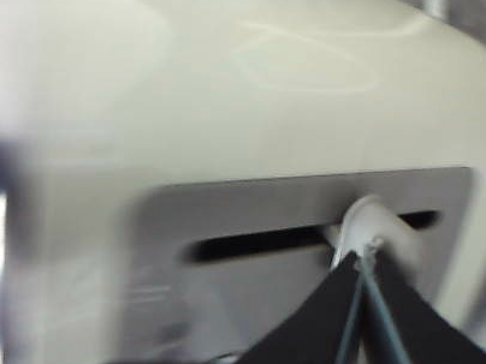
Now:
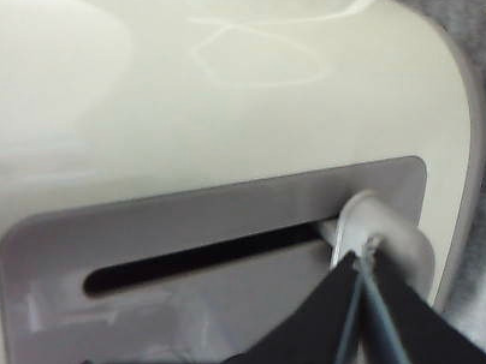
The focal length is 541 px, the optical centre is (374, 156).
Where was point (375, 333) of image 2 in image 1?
on the gripper
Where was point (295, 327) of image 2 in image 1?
on the gripper
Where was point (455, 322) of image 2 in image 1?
[479, 332]
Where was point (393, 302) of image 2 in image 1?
on the gripper
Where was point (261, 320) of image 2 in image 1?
hidden
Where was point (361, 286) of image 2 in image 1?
on the gripper
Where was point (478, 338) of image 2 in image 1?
out of view
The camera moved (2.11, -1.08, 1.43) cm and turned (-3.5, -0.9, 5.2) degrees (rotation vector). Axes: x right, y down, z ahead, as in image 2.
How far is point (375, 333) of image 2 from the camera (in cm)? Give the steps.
In image 1: it moves with the camera, so can't triangulate
Estimated depth ≈ 10.5 cm
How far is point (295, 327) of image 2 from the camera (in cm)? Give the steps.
In image 1: it moves with the camera, so can't triangulate
Estimated depth ≈ 9.1 cm
